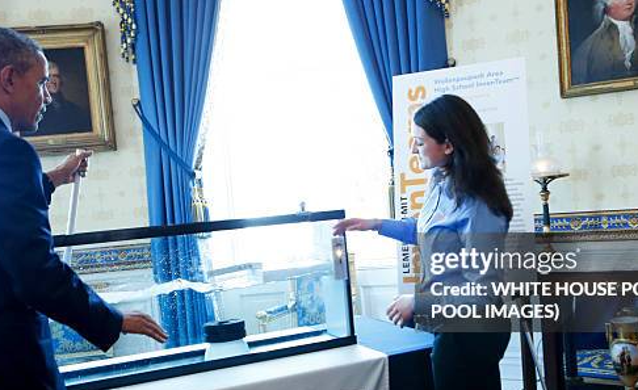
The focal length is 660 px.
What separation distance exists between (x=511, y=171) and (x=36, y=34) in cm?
359

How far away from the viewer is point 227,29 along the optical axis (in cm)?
513

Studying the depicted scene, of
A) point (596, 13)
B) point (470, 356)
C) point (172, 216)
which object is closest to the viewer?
point (470, 356)

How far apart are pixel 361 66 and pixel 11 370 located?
3.63 meters

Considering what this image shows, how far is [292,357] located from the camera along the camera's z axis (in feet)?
8.04

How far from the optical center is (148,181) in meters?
5.00

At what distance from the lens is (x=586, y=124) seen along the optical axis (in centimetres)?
427

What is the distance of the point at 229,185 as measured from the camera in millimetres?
5229

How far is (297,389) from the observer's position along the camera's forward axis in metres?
2.28

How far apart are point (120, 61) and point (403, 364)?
3.64 m

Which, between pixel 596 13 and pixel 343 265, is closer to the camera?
pixel 343 265

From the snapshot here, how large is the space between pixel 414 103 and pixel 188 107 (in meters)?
1.73

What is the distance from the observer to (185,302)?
93.4 inches

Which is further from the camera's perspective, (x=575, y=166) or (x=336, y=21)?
(x=336, y=21)

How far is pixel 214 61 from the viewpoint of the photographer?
5.08 metres

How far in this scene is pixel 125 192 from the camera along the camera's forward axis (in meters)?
5.16

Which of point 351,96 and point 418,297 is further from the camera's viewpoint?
point 351,96

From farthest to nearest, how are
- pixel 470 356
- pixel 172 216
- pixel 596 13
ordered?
pixel 172 216 → pixel 596 13 → pixel 470 356

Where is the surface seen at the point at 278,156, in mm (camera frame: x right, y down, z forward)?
(-310, -295, 5173)

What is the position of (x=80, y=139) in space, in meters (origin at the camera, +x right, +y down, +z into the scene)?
(-1.79, -0.41, 5.05)

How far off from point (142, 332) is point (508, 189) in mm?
2663

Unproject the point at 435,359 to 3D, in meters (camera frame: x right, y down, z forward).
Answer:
(0.40, 0.56, 2.27)

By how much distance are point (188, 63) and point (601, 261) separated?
3222 mm
